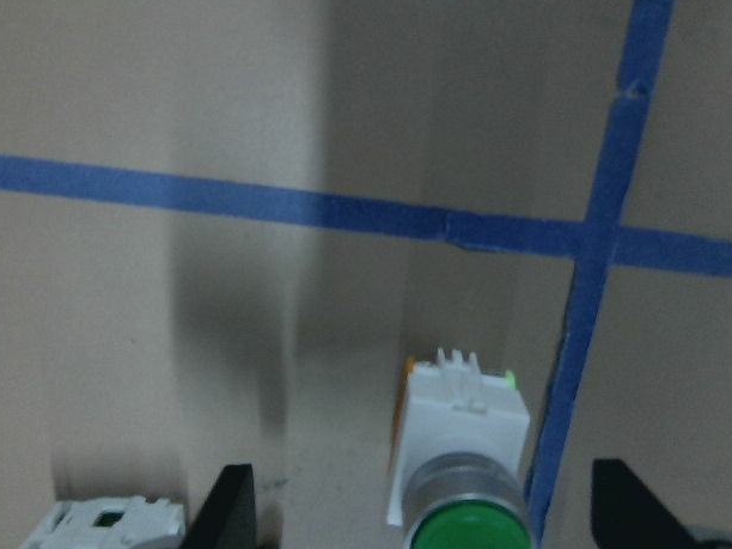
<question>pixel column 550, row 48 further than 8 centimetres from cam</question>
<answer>Yes.</answer>
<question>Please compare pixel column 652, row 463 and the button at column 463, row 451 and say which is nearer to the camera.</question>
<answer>Should be the button at column 463, row 451.</answer>
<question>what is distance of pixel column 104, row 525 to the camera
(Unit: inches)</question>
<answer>Looks like 6.9 inches.</answer>
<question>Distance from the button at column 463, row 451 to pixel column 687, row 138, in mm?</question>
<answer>It comes to 101 millimetres.</answer>
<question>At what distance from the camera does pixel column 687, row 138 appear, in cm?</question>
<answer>14.5 centimetres.</answer>
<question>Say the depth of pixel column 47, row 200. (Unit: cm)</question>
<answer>15.8 centimetres or so.</answer>
